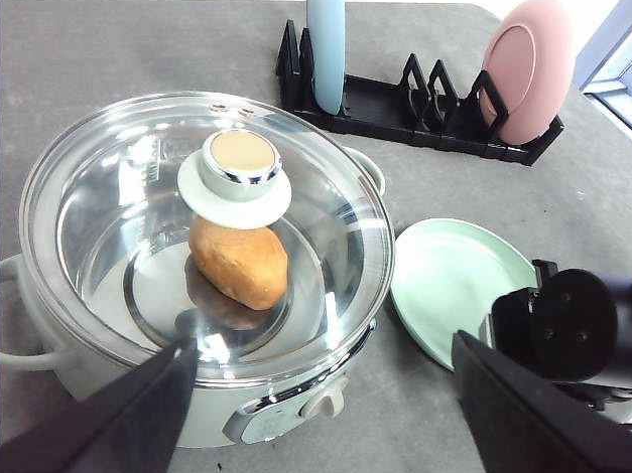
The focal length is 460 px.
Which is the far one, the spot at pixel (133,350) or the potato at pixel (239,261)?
the potato at pixel (239,261)
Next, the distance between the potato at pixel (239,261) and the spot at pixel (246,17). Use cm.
56.3 centimetres
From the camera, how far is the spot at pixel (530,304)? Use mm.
295 millimetres
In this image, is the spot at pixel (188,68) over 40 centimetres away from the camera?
yep
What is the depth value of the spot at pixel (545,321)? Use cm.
27.0 centimetres
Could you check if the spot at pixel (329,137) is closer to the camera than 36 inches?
yep
